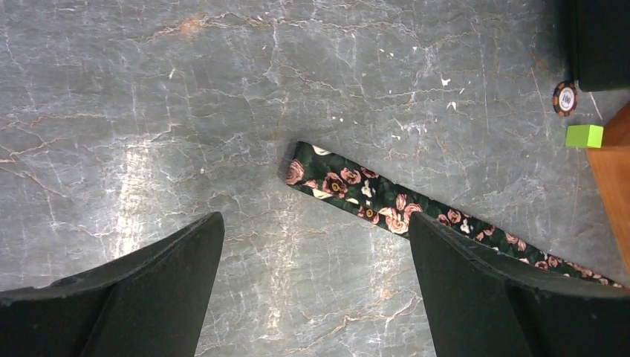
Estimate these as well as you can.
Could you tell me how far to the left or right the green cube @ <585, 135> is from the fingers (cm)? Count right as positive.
30.9
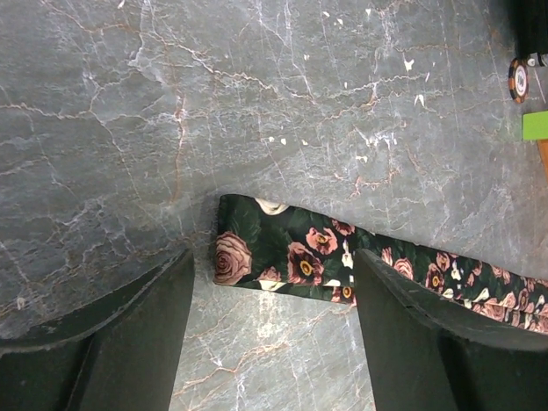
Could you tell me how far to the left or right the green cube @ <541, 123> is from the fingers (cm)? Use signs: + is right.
25.0
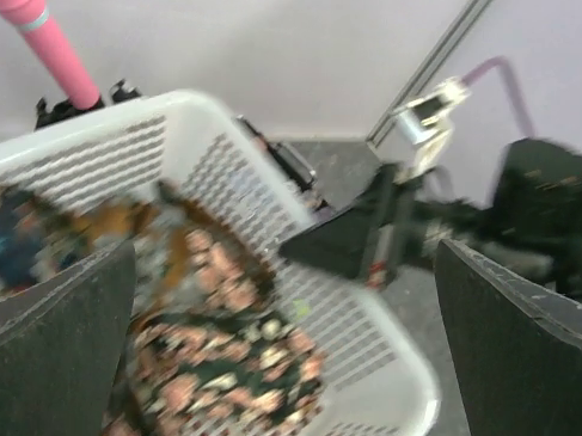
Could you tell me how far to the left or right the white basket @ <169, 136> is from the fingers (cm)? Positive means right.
-10.8
